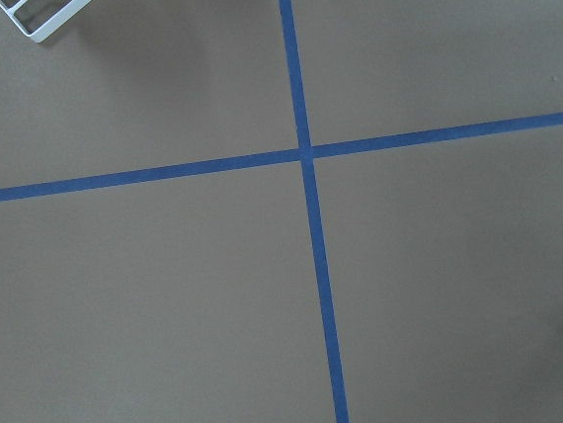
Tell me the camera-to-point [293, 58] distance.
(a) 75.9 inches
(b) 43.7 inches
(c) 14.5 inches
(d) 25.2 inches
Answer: c
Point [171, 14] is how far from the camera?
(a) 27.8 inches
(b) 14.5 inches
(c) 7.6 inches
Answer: b
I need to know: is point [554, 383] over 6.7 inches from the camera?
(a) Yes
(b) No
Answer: a
